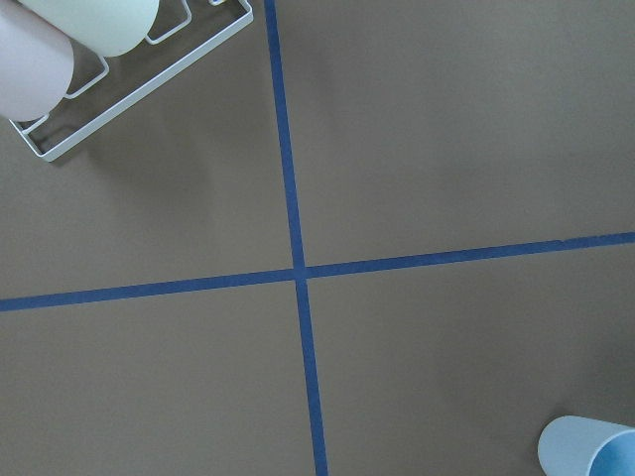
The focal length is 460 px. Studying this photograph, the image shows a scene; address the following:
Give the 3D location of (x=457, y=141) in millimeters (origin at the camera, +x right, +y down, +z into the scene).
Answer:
(126, -89, 415)

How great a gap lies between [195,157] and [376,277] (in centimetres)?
18.9

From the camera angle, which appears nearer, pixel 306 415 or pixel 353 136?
pixel 306 415

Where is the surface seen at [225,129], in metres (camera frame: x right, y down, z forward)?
(-0.082, -0.098, 0.408)

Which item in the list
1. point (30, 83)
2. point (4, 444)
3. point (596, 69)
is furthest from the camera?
point (596, 69)

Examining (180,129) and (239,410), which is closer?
(239,410)

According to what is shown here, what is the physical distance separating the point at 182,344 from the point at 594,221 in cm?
37.4

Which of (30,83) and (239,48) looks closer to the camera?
(30,83)

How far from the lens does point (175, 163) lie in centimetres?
40.2

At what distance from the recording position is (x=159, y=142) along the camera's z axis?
404 millimetres

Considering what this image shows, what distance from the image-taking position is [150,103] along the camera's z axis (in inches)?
16.09

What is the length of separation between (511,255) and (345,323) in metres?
0.157

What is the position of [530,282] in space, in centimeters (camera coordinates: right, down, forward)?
(18.4, 3.6, 40.0)

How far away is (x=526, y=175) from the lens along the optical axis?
0.413m

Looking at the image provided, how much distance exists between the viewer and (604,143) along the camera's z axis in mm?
420

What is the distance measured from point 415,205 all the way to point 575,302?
0.162 meters

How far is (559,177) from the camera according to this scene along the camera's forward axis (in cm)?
41.4

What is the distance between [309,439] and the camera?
0.377m

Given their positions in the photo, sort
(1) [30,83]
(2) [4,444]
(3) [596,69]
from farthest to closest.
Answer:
(3) [596,69] > (2) [4,444] > (1) [30,83]

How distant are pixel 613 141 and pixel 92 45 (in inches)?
17.31

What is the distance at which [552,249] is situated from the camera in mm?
405

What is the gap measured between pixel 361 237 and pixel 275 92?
0.497 feet

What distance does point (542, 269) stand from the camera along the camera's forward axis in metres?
0.402
